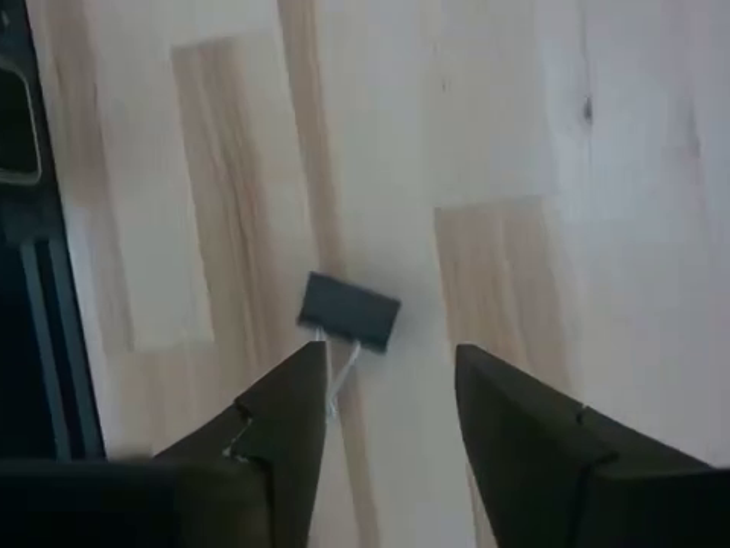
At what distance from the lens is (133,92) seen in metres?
0.184

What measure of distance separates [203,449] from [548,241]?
14.6cm

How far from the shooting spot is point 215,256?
0.186 m

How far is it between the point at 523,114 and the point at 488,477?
129 mm

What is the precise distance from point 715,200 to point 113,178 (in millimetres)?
216

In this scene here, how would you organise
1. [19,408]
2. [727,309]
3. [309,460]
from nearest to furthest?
[309,460]
[727,309]
[19,408]

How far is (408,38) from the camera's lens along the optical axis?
17.5 centimetres

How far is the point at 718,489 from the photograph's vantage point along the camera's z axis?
42mm

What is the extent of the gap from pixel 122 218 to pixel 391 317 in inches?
4.37

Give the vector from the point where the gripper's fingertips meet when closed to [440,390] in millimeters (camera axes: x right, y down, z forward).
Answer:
(21, 24, 72)

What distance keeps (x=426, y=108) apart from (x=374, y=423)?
0.116 m

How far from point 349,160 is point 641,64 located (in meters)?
0.103

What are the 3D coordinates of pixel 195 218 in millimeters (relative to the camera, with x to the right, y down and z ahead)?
(-65, -21, 185)

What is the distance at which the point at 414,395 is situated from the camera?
18.3 centimetres

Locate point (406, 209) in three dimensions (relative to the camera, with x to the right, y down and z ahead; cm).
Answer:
(1.5, -2.3, 17.8)

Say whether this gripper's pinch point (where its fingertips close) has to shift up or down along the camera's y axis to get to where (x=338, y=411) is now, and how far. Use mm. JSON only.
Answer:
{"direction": "down", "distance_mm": 33}

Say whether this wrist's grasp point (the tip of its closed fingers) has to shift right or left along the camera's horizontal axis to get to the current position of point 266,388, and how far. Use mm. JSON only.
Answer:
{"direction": "left", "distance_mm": 22}

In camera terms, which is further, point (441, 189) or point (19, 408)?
point (19, 408)

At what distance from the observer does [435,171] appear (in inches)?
6.96

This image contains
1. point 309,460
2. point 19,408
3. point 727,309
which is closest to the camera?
point 309,460

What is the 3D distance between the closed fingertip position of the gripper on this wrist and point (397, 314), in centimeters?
6.2

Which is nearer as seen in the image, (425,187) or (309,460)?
(309,460)

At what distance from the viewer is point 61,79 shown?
0.186 metres

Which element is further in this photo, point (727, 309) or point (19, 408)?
point (19, 408)

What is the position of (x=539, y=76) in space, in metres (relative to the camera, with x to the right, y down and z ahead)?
(0.060, -0.068, 0.172)

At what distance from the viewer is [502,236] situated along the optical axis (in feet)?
0.578

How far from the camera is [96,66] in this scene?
18.5cm
